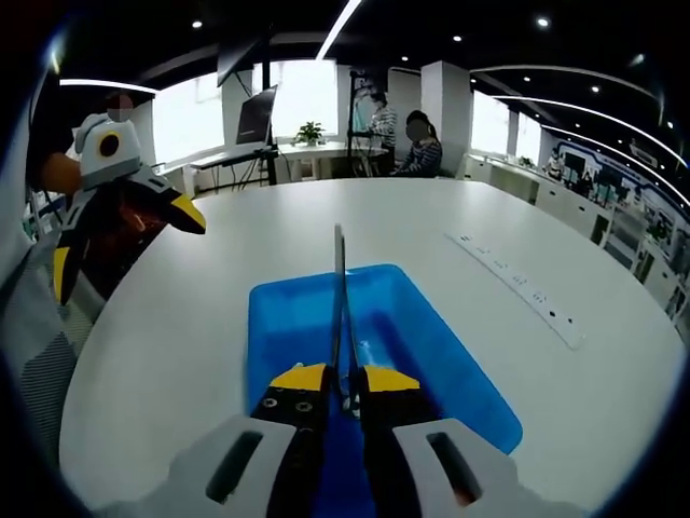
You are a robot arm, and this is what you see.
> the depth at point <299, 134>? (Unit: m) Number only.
2.741
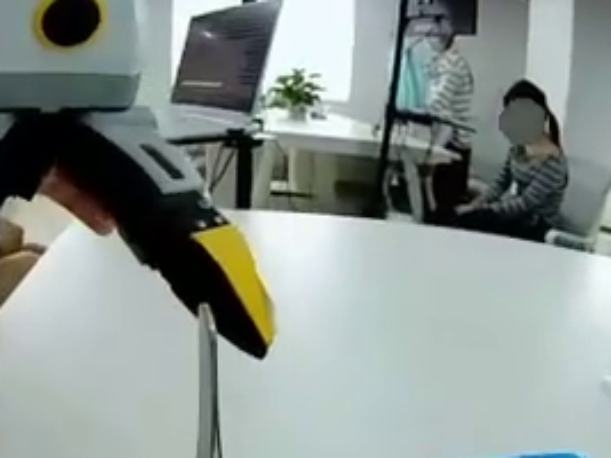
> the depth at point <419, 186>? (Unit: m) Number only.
2.360
